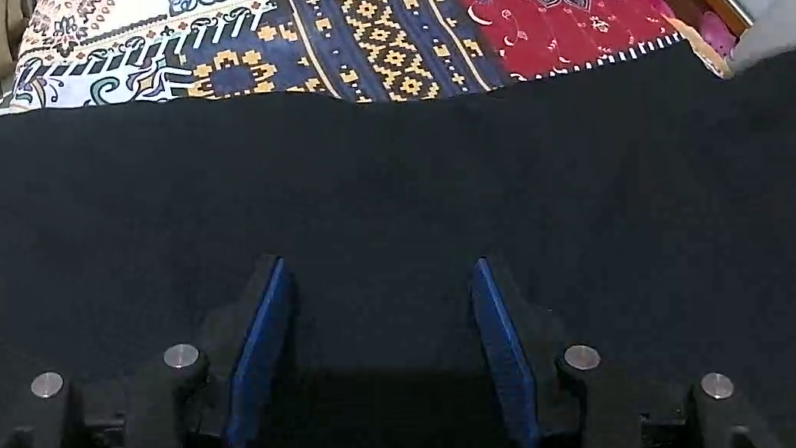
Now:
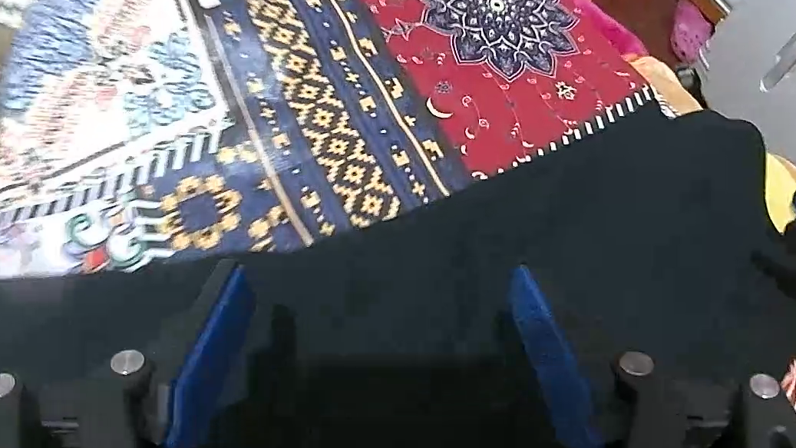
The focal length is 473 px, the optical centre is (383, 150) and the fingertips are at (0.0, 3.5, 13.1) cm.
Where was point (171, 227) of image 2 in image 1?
[201, 91]
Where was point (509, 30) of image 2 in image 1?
out of view
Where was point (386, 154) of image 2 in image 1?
[427, 46]
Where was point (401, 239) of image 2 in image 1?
[433, 131]
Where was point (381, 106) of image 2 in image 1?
[424, 6]
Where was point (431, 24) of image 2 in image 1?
out of view
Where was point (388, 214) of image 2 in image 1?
[426, 95]
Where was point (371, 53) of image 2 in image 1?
out of view
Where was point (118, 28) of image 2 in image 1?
out of view
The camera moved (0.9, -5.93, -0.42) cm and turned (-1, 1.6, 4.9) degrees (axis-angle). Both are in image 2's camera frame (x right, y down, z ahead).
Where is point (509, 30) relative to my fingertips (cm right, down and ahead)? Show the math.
In image 1: out of view, so can't triangulate
Depth by eye ≈ 29.7 cm
Right of the camera ≈ 8.3 cm
Down from the camera ≈ -7.9 cm
From the fingertips = (right, down, depth) - fingertips = (8.3, -7.9, 29.7) - (0.0, 3.5, 13.1) = (8.3, -11.4, 16.6) cm
Between the fingers? no
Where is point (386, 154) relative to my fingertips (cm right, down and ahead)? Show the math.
In image 1: (427, 46)
Lens distortion: small
With the camera's turn undone = (427, 46) rotated by (1, -1.6, -4.9) degrees = (404, 35)
Shift in y = 35 - 154 = -119 px
Pixels from centre = 35 - 150 = -115 px
Depth = (focal length × move down - pixels from centre × move ahead) / shift = (473 × (-5.93) - (-115) × (-0.42)) / (-119) = (-2804.89 - 48.3) / (-119) = -2853.19 / (-119) = 24.0 cm
Right of the camera = (x - centre x) × depth / focal length = (386 - 383) × 24.0 / 473 = 0.2 cm
Down from the camera = (y - centre y) × depth / focal length = (154 - 150) × 24.0 / 473 = 0.2 cm
From the fingertips = (right, down, depth) - fingertips = (0.2, 0.2, 24.0) - (0.0, 3.5, 13.1) = (0.2, -3.3, 10.9) cm
Between the fingers? no
